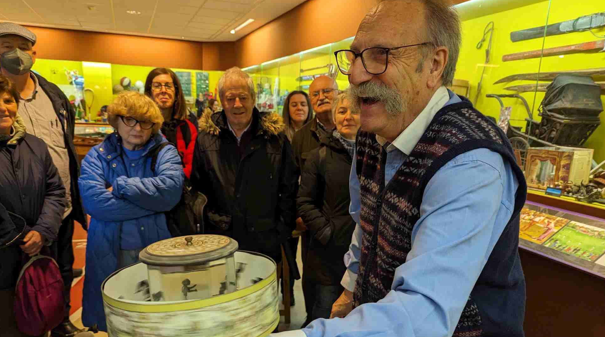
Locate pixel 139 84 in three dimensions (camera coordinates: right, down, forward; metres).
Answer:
(-3.96, -2.04, 8.79)

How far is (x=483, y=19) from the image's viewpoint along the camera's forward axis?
2689 millimetres

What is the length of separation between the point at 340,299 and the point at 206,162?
112 cm

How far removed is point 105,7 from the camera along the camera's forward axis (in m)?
6.34

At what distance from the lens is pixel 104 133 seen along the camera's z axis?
21.4 feet

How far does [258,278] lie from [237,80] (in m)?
1.55

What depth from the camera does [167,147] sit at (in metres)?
2.02

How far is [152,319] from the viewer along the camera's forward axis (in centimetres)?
51

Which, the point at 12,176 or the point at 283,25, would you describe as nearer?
the point at 12,176

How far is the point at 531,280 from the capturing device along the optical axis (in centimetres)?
203

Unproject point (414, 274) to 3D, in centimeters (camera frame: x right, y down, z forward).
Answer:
(21, 19, 66)

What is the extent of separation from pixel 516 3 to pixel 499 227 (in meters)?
2.34

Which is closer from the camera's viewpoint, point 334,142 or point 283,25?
point 334,142

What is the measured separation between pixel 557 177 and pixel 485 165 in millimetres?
1768

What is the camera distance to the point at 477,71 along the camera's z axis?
2.69 m

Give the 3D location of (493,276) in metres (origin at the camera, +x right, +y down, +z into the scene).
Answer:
(0.45, 0.25, 0.84)

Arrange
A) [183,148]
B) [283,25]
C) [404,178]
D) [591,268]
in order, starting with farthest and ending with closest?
[283,25], [183,148], [591,268], [404,178]

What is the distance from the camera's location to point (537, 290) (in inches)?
78.6

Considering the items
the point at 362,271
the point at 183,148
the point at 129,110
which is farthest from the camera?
the point at 183,148

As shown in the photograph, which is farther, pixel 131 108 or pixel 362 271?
pixel 131 108

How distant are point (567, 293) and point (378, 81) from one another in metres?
1.73

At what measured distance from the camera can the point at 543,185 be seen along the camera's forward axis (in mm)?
2192

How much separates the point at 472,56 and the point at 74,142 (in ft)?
19.6
